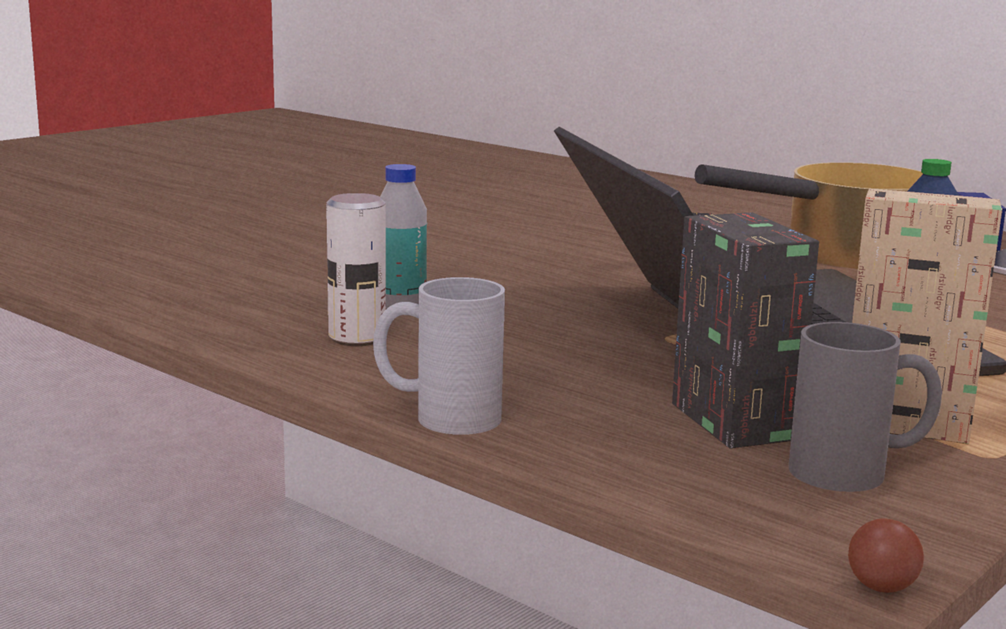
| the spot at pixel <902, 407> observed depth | 3.3 feet |
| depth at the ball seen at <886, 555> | 2.5 feet |
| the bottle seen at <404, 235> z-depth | 4.2 feet |
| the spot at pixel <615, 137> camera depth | 6.9 feet |
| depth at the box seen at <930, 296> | 3.2 feet |
